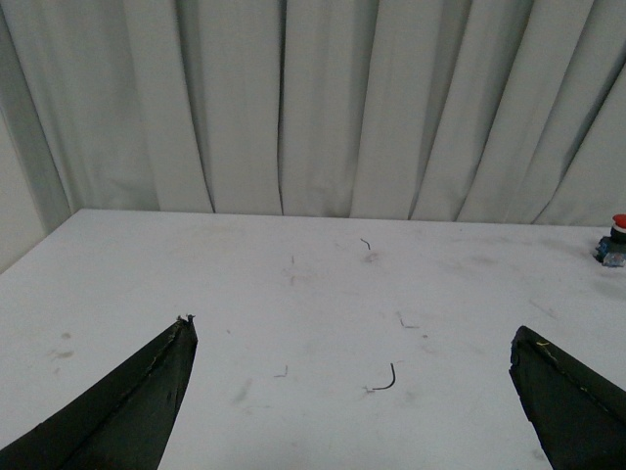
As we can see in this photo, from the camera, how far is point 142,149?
2.032ft

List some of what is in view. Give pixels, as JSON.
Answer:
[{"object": "red-capped button", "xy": [616, 240]}]

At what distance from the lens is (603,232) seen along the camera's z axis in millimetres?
702

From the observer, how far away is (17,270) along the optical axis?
53.7cm

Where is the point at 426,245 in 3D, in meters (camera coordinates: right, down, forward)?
(0.184, 0.008, 0.635)

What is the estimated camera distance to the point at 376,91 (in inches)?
21.23

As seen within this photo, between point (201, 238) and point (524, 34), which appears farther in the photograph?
point (201, 238)

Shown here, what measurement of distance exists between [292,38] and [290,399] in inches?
17.18

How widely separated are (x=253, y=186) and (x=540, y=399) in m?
0.59

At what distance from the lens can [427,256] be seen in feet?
2.00

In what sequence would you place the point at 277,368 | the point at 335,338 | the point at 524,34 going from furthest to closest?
the point at 524,34 > the point at 335,338 > the point at 277,368

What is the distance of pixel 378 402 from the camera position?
377mm

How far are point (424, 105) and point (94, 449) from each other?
579 millimetres

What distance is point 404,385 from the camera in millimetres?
396

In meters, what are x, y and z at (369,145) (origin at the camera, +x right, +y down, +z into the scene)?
(0.085, -0.145, 0.596)

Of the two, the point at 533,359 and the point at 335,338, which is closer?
the point at 533,359

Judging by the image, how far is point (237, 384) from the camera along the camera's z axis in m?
0.39

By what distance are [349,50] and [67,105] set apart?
0.42m
